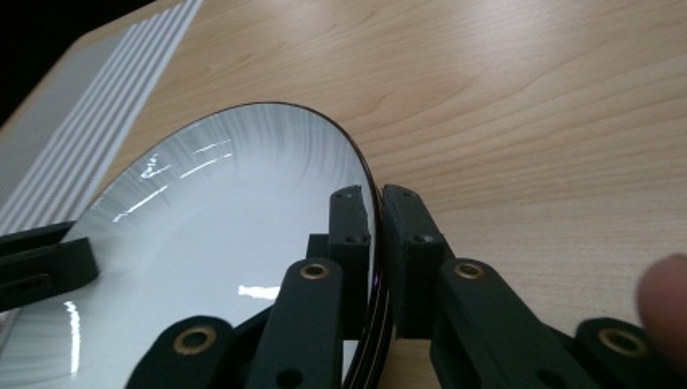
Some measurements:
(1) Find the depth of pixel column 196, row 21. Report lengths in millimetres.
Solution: 421
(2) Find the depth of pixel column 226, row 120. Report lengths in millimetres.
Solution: 190
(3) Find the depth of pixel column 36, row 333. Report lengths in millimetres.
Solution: 175
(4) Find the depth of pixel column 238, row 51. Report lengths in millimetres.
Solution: 331
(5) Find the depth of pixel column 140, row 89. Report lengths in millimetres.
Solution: 380
